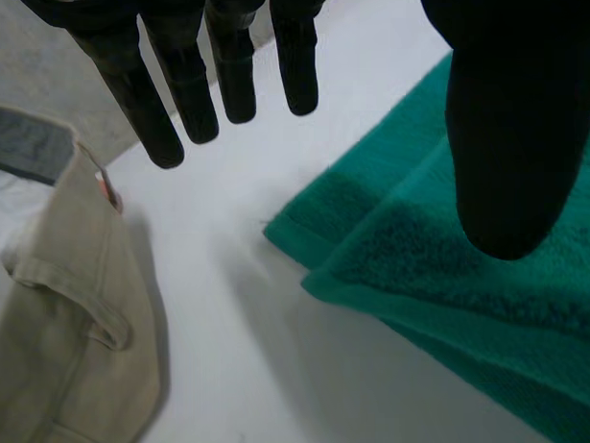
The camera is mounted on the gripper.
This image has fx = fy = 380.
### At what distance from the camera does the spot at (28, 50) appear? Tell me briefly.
Looks like 51.6 cm.

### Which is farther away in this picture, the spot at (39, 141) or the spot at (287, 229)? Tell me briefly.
The spot at (39, 141) is more distant.

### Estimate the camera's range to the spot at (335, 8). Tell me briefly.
It's about 55.6 cm away.

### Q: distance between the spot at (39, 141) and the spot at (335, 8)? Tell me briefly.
Roughly 45.7 cm.

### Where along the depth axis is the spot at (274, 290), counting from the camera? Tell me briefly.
Roughly 19.2 cm.

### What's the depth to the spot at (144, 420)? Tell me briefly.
About 16.9 cm from the camera.

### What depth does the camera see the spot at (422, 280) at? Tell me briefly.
That's 14.2 cm.

